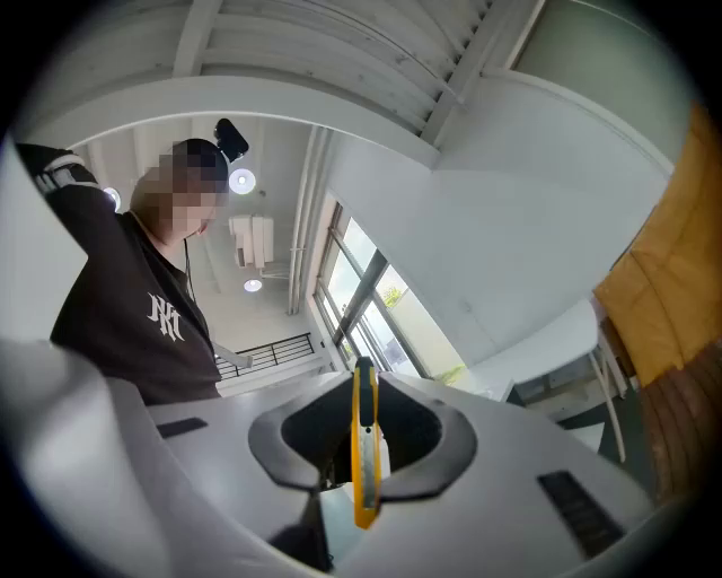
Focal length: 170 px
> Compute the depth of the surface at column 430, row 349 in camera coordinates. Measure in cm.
271.5 cm
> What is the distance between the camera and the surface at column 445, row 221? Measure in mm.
1492 mm
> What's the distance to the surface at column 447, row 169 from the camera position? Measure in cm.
135.6 cm
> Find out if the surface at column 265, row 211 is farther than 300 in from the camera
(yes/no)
no
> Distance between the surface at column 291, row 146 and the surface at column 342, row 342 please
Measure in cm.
529.1 cm
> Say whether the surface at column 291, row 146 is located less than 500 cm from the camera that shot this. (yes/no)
yes
